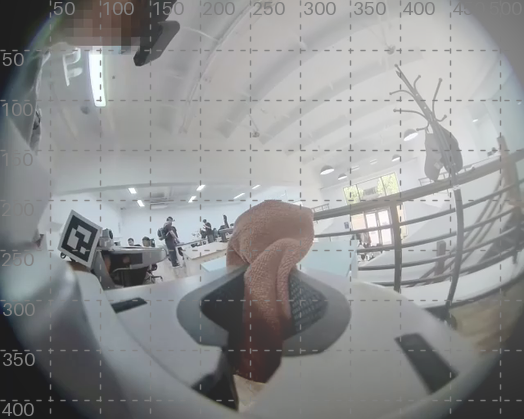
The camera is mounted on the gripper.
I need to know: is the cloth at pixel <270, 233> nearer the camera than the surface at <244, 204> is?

yes

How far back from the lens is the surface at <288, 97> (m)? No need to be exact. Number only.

2.6

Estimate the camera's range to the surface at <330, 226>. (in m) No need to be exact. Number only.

6.2

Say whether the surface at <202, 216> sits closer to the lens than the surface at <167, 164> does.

no

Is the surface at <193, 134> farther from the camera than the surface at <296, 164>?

no

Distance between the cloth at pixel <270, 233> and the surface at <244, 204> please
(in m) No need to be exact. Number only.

7.1

